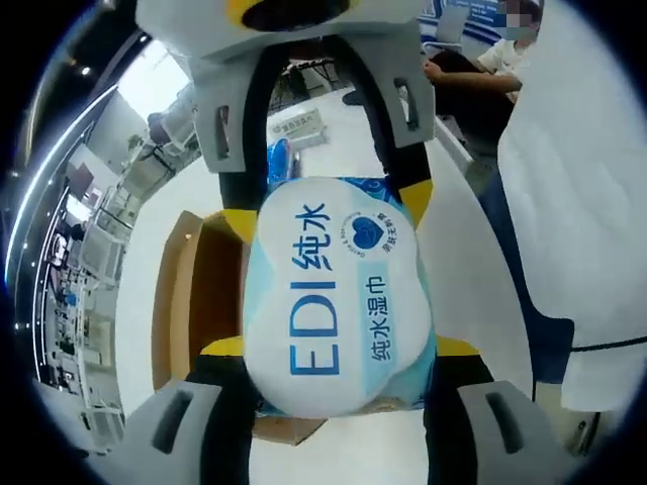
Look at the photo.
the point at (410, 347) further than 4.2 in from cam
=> no
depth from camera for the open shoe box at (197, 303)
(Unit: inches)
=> around 10.0 in
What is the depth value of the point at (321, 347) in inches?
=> around 2.7 in
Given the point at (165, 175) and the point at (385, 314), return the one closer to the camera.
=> the point at (385, 314)
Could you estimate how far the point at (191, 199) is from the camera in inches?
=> around 20.0 in
